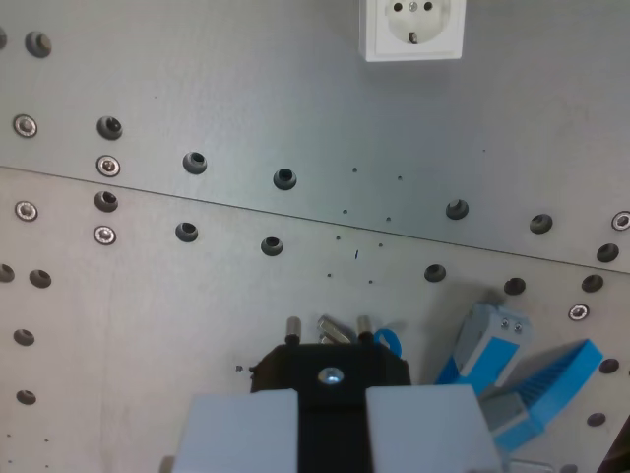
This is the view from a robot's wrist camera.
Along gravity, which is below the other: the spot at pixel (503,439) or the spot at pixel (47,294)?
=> The spot at pixel (47,294) is lower.
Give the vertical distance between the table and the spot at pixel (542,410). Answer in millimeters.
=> Its height is 35 mm.
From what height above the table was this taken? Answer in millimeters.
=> The camera is at 437 mm.
